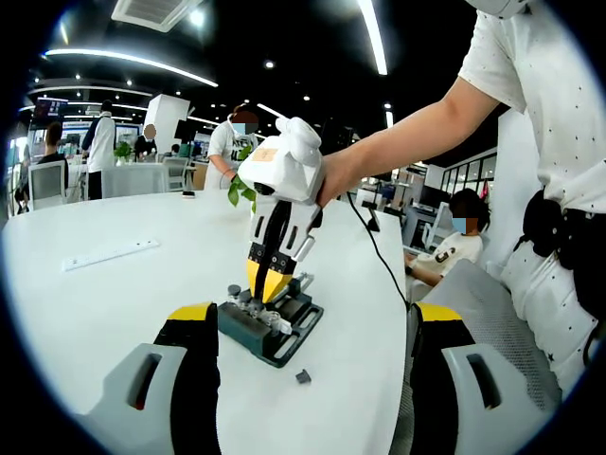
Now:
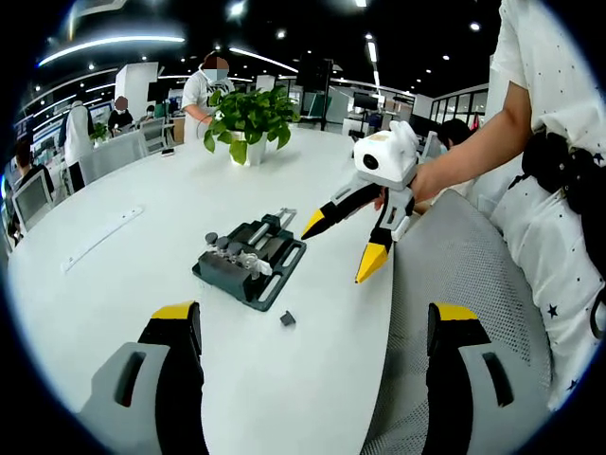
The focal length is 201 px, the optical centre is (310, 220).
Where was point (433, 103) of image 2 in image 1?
[444, 173]
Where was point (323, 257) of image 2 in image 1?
[340, 323]
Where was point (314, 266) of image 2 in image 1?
[331, 331]
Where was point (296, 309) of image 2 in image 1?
[312, 369]
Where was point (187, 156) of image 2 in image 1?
[208, 203]
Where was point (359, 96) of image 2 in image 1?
hidden
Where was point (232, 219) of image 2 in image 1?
hidden
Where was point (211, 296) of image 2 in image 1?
[226, 346]
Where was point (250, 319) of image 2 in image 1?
[265, 373]
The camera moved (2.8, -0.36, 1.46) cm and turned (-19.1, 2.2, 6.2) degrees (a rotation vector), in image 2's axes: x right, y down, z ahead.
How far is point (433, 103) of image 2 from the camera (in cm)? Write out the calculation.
In image 1: (444, 173)
Lens distortion: too large to triangulate
Depth by eye ≈ 465.6 cm
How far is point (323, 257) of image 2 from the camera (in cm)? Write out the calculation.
In image 1: (340, 323)
Lens distortion: too large to triangulate
Depth by eye ≈ 33.8 cm
